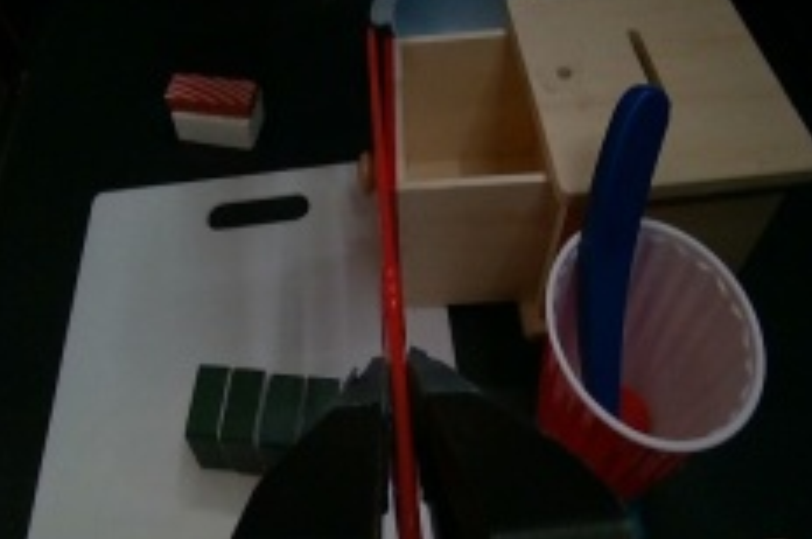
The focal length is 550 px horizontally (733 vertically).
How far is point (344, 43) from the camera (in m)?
0.54
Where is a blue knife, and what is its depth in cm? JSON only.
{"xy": [631, 148], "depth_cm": 23.9}
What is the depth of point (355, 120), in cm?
48.8
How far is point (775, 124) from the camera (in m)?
0.30
